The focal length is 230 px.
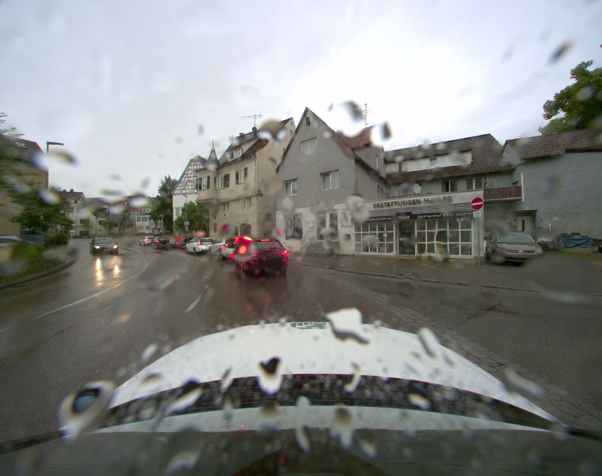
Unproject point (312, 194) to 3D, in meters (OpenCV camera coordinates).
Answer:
(0.58, -3.34, 18.01)

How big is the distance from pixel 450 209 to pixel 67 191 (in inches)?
909

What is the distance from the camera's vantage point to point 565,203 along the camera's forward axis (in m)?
16.8

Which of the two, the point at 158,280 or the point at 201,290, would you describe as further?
the point at 158,280

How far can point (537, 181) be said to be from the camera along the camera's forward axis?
17659mm

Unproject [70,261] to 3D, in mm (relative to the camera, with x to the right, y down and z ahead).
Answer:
(-15049, 1559, 14461)

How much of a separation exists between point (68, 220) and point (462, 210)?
2329 cm

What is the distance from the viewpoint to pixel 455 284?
7.09 m

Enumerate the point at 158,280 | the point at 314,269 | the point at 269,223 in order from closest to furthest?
1. the point at 158,280
2. the point at 314,269
3. the point at 269,223

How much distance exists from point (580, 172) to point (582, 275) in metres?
13.9

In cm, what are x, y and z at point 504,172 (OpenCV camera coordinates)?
(1718, -551, 1946)

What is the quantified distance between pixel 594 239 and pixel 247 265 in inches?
929

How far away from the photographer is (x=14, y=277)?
920cm

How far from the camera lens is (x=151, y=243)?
1322 inches

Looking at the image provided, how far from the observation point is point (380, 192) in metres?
21.6

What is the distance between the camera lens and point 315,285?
17.7 m

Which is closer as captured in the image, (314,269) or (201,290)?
(201,290)

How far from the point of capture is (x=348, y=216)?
52.6ft

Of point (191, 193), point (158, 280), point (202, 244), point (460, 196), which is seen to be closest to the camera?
point (158, 280)

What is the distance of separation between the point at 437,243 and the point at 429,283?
6294 mm

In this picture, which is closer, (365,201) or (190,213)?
(365,201)

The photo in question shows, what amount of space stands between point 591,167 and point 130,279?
2907 cm

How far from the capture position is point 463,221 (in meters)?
12.3
